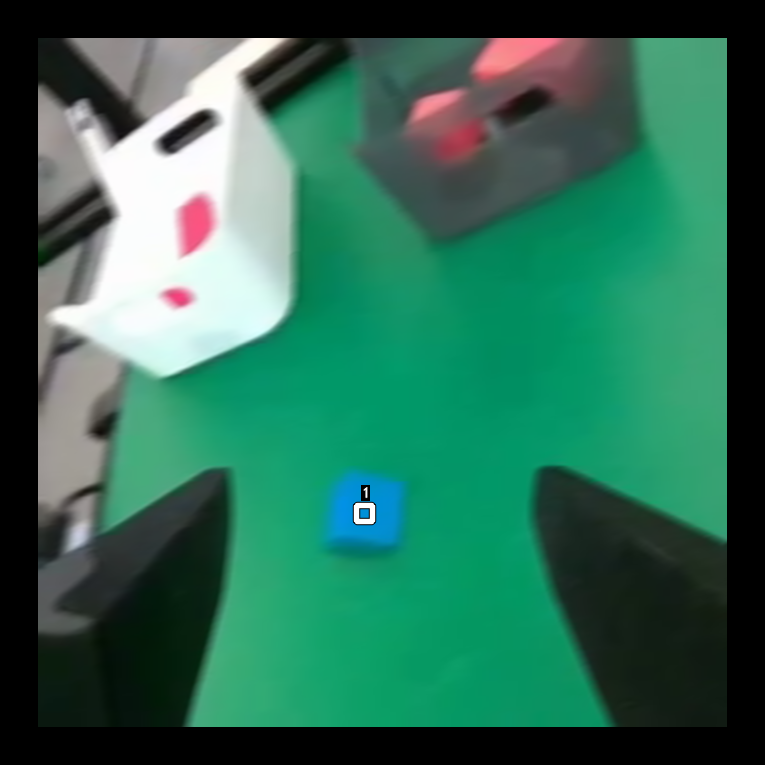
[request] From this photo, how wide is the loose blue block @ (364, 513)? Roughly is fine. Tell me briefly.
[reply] Just about 0.03 m.
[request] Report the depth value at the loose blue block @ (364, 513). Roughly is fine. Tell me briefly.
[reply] Close to 0.26 m.
